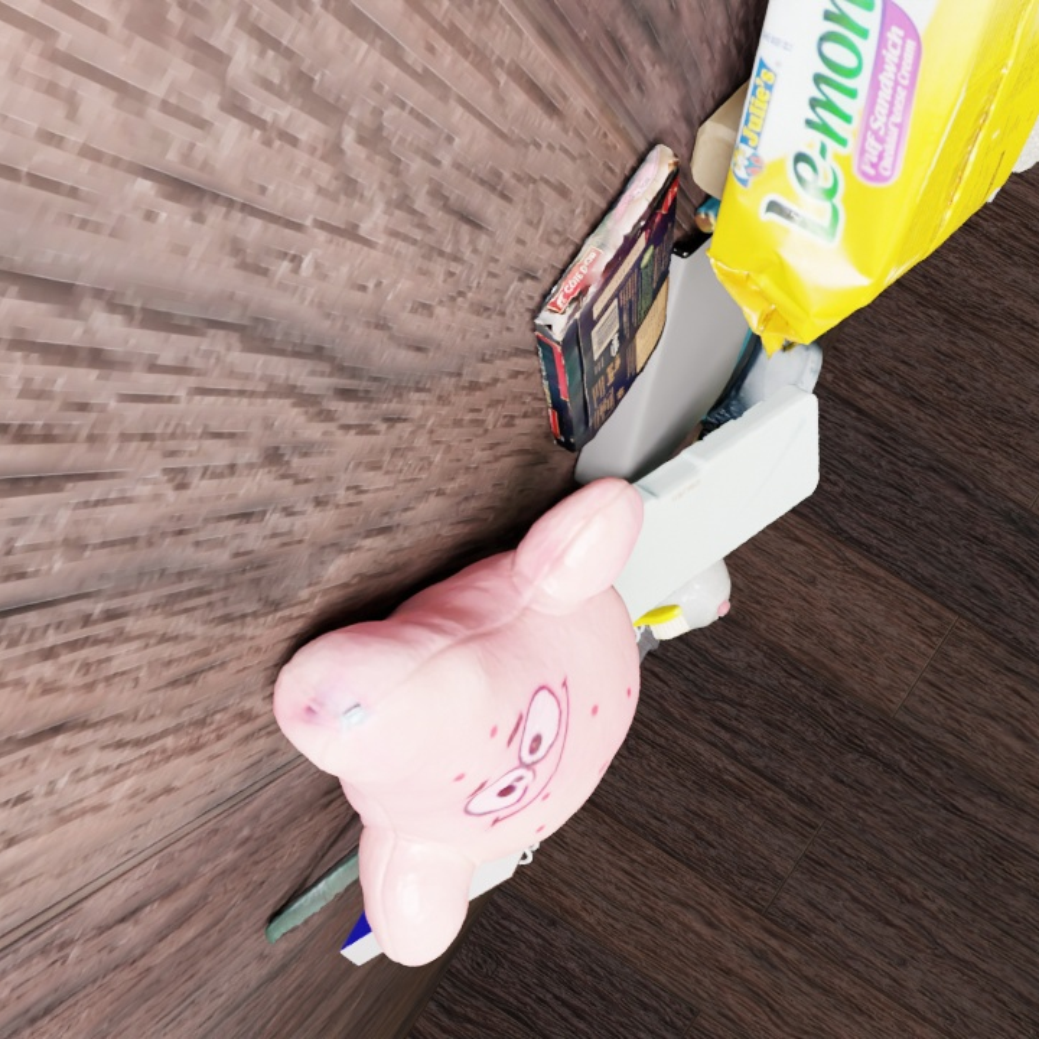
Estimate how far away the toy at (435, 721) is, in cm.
48.0
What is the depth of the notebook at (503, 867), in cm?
73.6
